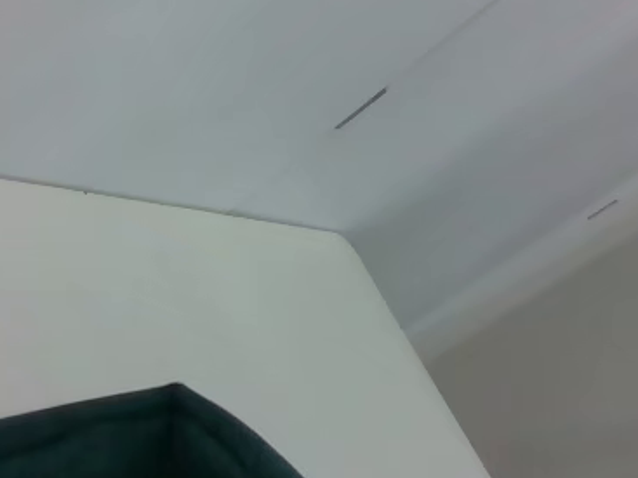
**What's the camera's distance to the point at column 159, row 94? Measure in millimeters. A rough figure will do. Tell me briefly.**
The point at column 159, row 94 sits about 557 mm away.

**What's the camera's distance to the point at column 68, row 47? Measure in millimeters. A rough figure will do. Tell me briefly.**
The point at column 68, row 47 sits about 477 mm away.

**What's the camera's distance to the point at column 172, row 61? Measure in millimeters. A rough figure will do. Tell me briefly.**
The point at column 172, row 61 sits about 535 mm away.

